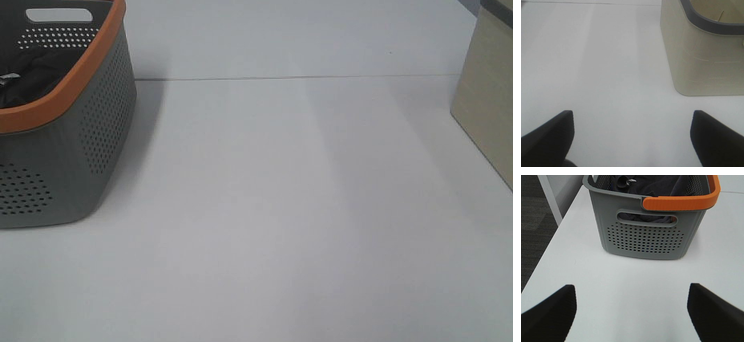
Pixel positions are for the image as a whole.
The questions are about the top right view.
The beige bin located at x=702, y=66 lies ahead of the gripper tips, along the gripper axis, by 0.202 metres.
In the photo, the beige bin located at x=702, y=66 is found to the right of the gripper.
